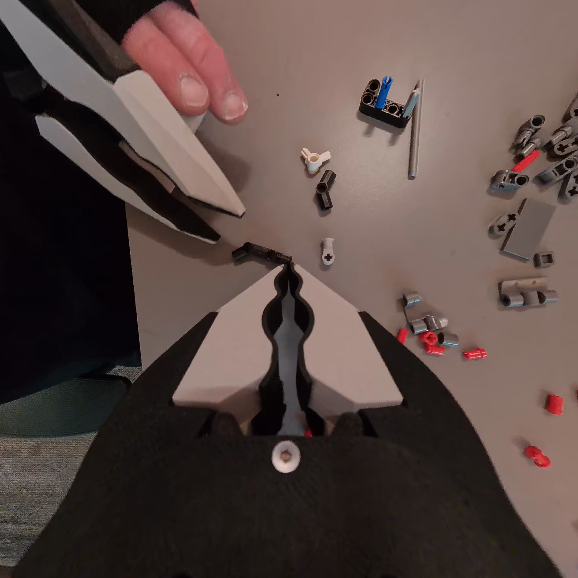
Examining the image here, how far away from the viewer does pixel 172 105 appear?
10.7 centimetres

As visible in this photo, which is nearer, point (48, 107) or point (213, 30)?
point (48, 107)

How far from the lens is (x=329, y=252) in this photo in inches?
5.84

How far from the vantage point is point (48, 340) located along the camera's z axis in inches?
8.09

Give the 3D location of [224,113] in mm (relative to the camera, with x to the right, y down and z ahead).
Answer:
(-33, -88, 122)

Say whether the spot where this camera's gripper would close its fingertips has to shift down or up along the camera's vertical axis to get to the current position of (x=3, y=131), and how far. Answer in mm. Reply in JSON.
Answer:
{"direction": "up", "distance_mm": 93}

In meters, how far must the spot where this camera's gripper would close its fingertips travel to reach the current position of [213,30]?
0.167

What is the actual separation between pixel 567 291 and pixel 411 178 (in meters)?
0.109

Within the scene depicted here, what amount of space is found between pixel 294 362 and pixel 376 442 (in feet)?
0.364

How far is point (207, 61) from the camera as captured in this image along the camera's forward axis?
0.111 meters

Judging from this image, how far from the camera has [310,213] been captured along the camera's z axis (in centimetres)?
15.8

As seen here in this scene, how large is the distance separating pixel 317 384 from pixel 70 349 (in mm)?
267

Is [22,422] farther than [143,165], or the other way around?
[22,422]

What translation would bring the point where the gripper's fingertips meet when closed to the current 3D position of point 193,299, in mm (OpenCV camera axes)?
(-67, 22, 16)

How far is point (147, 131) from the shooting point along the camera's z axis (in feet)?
0.318

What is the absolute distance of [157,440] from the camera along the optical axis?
2.18 inches

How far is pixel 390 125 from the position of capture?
15.0 cm

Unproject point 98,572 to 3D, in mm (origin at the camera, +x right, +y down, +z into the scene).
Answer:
(-29, 42, 36)

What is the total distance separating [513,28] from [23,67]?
0.840 ft

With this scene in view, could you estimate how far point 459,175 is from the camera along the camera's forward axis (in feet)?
0.477

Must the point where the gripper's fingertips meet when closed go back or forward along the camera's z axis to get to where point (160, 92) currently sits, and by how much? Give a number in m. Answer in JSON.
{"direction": "back", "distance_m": 0.057}

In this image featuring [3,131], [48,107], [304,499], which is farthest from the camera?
[3,131]

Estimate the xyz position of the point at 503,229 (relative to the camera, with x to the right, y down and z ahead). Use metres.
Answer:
(0.123, -0.034, 0.139)

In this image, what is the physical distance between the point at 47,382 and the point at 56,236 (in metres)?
0.146

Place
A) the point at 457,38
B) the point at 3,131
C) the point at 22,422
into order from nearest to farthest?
the point at 457,38 < the point at 3,131 < the point at 22,422

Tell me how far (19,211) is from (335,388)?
24.6 cm

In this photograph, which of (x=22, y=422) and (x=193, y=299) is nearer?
(x=193, y=299)
